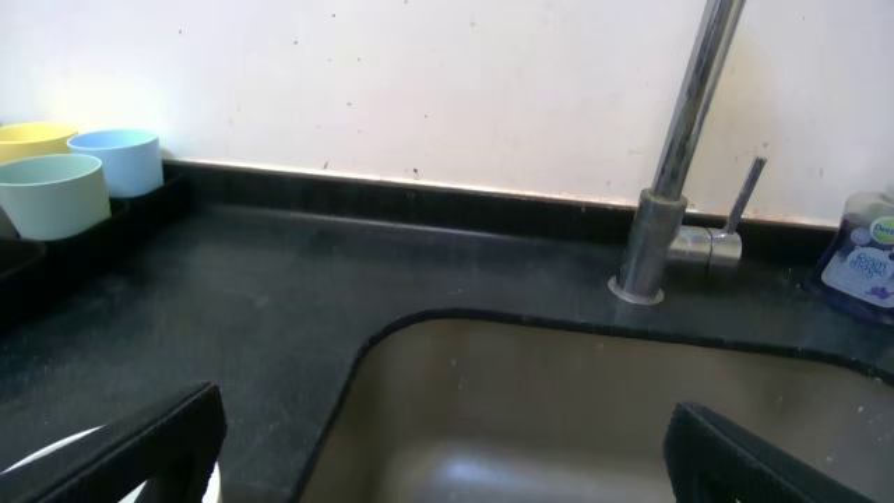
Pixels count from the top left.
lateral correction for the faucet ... right
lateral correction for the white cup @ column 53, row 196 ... left
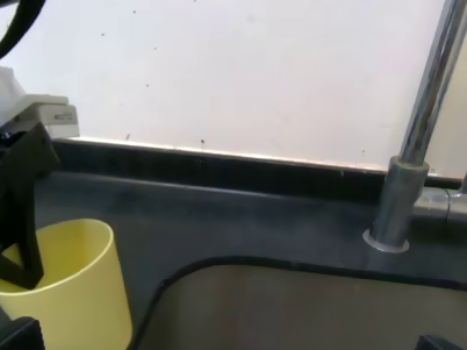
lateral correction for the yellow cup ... left
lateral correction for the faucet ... right
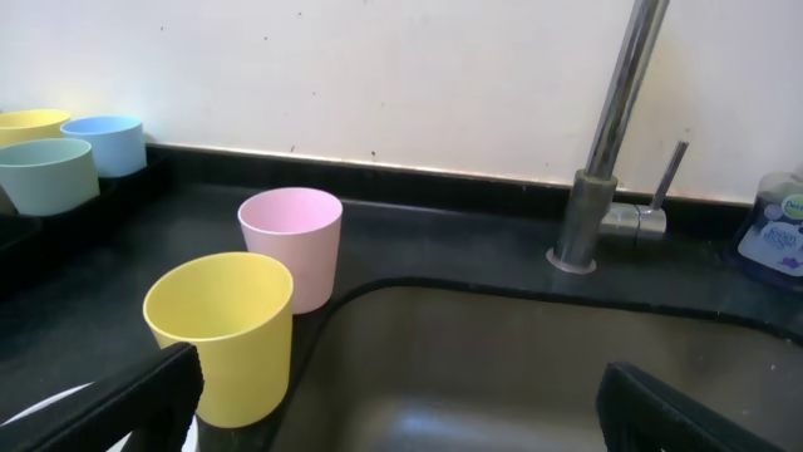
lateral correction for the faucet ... right
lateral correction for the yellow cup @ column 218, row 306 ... left
